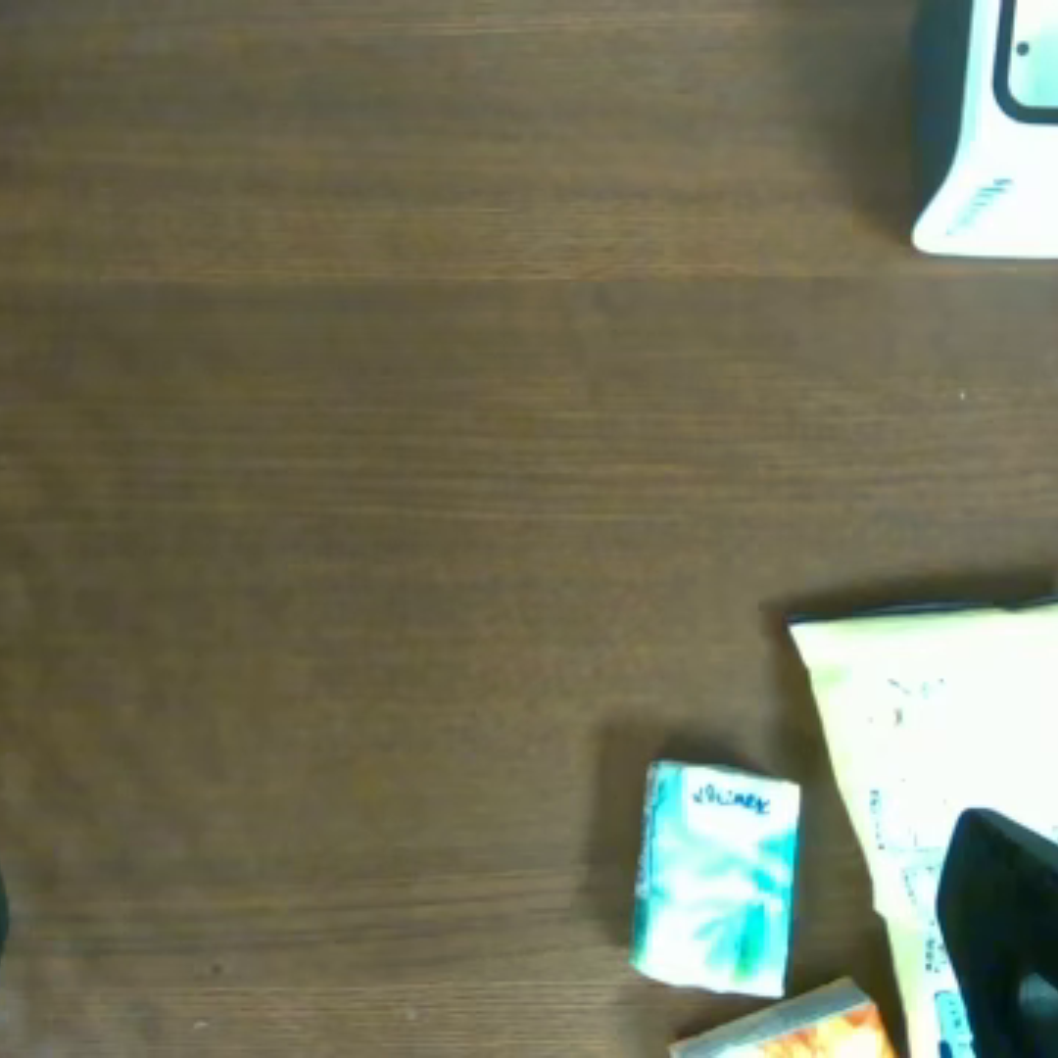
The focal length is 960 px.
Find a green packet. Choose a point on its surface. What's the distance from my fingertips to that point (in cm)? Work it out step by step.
Where the fingertips would meet: pixel (470, 869), depth ≈ 9.5 cm
Green packet: pixel (715, 894), depth ≈ 34.0 cm
Ahead = object depth − fingertip depth = 34.0 − 9.5 = 24.5 cm
Right of the fingertips ≈ 8.5 cm
Down from the fingertips ≈ 9.6 cm
Straight-line distance = √(ahead² + right² + down²) = √(24.5² + 8.5² + 9.6²) = 27.7 cm
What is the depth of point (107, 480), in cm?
39.2
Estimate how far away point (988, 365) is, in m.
0.408
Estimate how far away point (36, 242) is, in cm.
41.0
